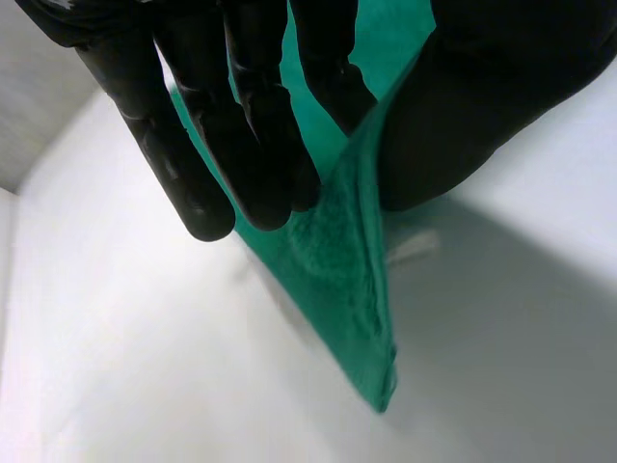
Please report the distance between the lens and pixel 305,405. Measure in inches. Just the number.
7.0
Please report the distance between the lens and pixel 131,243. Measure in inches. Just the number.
12.7
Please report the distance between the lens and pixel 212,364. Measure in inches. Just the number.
8.6
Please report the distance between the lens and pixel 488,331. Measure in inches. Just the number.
6.0
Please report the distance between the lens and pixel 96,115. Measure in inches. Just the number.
21.9
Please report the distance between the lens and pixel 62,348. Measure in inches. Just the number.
12.4
